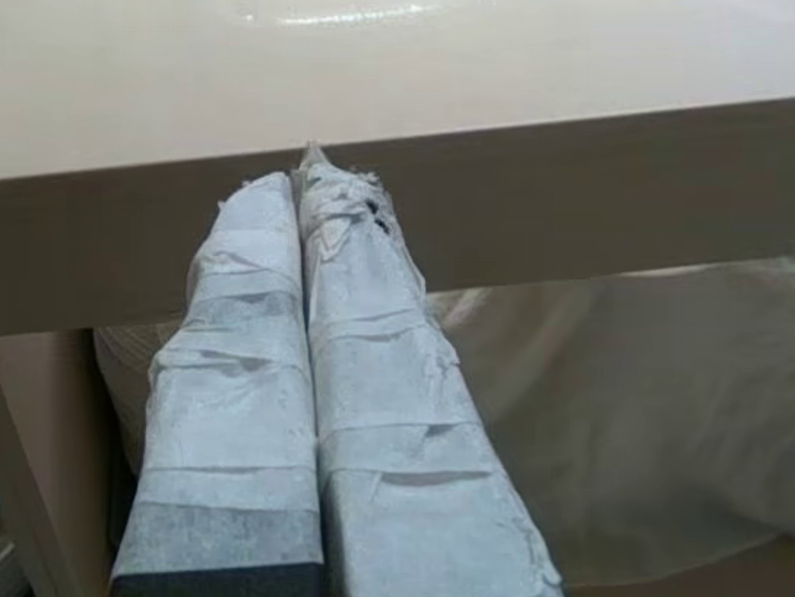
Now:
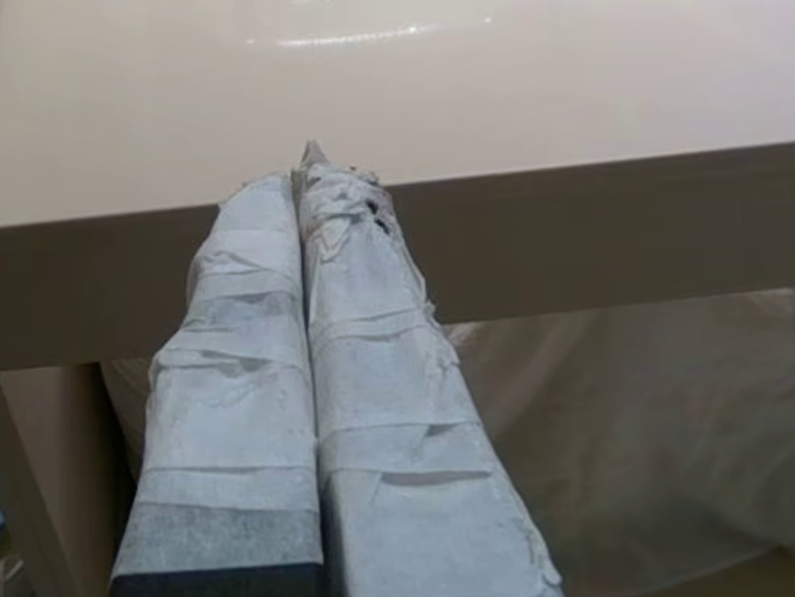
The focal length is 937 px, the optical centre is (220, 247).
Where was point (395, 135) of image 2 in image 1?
[396, 89]
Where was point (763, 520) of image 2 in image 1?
[770, 506]
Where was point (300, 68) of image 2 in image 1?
[298, 25]
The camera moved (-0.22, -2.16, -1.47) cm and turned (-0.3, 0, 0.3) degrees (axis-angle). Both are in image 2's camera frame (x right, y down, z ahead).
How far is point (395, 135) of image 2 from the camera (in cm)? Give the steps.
In image 1: (396, 89)
Lens distortion: small
Without the rotation = (396, 89) rotated by (0.3, 0, -0.3) degrees = (395, 83)
Shift in y = 83 − 135 = -52 px
Pixels from centre = 83 − 247 = -164 px
Depth = (focal length × move down − pixels from centre × move ahead) ÷ shift = (937 × (-2.16) − (-164) × (-1.47)) ÷ (-52) = (-2023.92 − 241.08) ÷ (-52) = -2265 ÷ (-52) = 43.6 cm
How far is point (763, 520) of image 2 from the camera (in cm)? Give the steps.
In image 1: (770, 506)
Lens distortion: small
Without the rotation = (770, 506) rotated by (0.3, 0, -0.3) degrees = (771, 498)
Shift in y = 498 − 520 = -22 px
Pixels from centre = 498 − 247 = 251 px
Depth = (focal length × move down − pixels from centre × move ahead) ÷ shift = (937 × (-2.16) − 251 × (-1.47)) ÷ (-22) = (-2023.92 − (-368.97)) ÷ (-22) = -1654.95 ÷ (-22) = 75.2 cm
